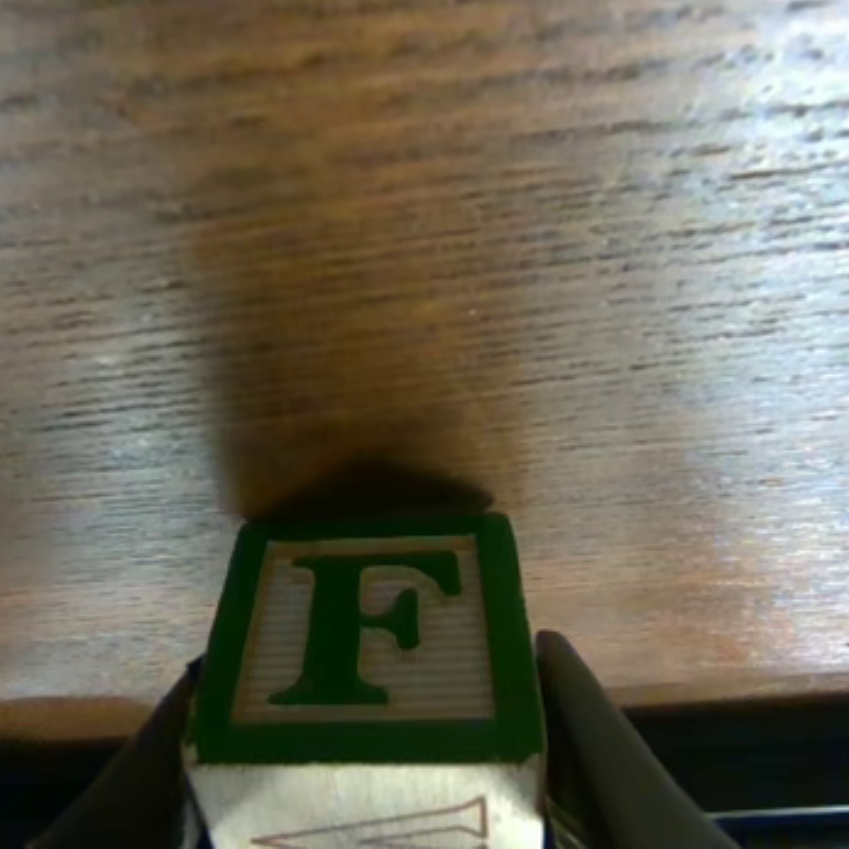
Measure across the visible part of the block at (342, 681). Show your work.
True size ≈ 2.9 cm
Edges: (201, 681), (534, 681)
Apparent size = 534 - 201 = 333 px
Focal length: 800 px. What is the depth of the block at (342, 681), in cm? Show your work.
Distance from the camera = focal length * true size / apparent size = 800 * 2.9 / 333 = 7.0 cm
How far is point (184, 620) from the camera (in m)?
0.115
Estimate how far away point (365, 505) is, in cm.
8.8
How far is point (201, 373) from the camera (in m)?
0.067
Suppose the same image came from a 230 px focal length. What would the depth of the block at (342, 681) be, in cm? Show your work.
Distance from the camera = focal length * true size / apparent size = 230 * 2.9 / 333 = 2.0 cm
